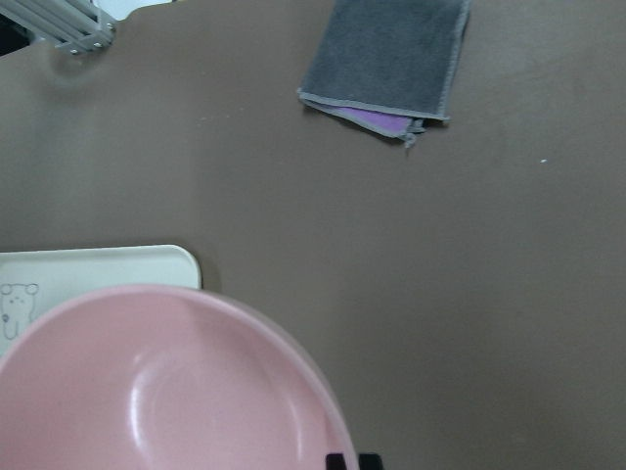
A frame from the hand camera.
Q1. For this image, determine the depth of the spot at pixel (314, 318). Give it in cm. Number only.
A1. 40.5

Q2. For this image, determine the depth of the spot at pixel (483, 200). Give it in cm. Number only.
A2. 36.9

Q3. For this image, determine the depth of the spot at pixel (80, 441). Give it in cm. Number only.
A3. 20.0

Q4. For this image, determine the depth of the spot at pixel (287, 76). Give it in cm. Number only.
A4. 44.0

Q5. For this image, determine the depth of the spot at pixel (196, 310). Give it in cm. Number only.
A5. 19.4

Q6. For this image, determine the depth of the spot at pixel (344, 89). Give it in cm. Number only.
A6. 40.8

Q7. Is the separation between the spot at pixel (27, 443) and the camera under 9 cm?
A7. No

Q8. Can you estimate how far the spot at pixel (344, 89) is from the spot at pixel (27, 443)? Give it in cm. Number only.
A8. 34.3

